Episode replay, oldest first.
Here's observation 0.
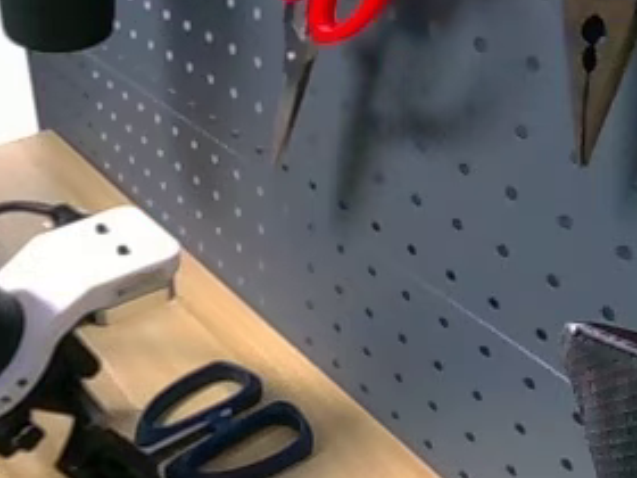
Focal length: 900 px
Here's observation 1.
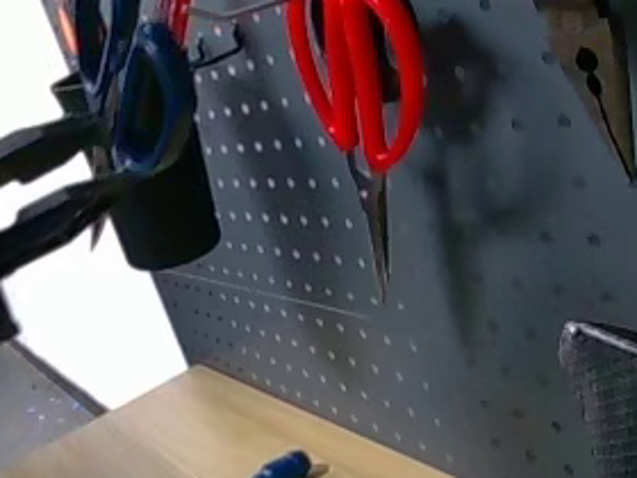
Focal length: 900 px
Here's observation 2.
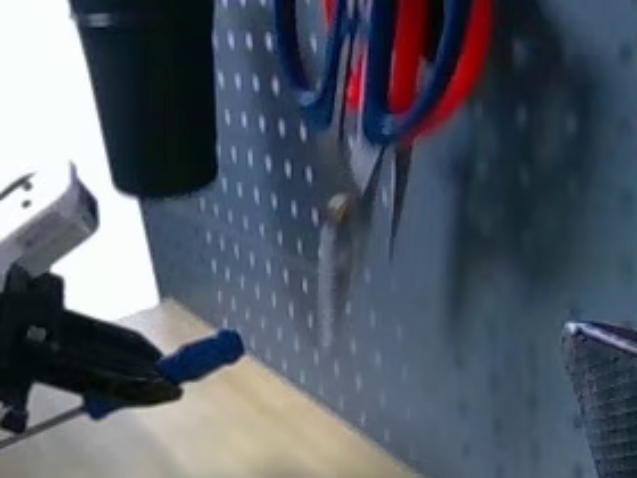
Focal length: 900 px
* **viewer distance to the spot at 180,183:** 49.6 centimeters.
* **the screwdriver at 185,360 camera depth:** 47.2 centimeters.
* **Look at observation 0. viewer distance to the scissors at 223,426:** 45.9 centimeters.
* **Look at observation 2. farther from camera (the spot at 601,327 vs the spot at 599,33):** The spot at 599,33.
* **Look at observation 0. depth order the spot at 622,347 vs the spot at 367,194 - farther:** The spot at 367,194.
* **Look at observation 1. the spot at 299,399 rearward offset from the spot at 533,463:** 21.7 centimeters.
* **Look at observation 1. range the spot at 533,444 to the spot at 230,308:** 32.0 centimeters.
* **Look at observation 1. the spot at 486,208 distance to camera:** 40.1 centimeters.
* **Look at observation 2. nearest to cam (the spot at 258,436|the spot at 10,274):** The spot at 10,274.
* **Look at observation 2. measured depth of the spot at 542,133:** 33.5 centimeters.
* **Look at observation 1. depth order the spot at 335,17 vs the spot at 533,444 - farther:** The spot at 533,444.
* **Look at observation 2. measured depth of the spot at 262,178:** 55.5 centimeters.
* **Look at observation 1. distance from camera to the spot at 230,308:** 71.4 centimeters.
